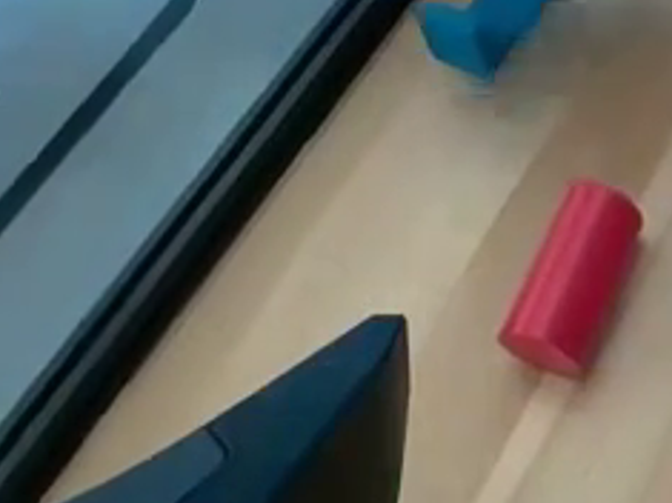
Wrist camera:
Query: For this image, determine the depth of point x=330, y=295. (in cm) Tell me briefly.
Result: In this image, the depth of point x=330, y=295 is roughly 35.3 cm.
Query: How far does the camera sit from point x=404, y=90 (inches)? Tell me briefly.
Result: Looking through the camera, point x=404, y=90 is about 15.5 in away.
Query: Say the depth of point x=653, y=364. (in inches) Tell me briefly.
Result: Looking through the camera, point x=653, y=364 is about 11.3 in away.
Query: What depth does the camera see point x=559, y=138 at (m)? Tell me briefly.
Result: Measured from the camera, point x=559, y=138 is 0.350 m away.
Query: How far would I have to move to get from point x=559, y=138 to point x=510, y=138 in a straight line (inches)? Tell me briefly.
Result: distance from point x=559, y=138 to point x=510, y=138 is roughly 0.8 in
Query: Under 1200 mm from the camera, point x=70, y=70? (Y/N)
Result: N
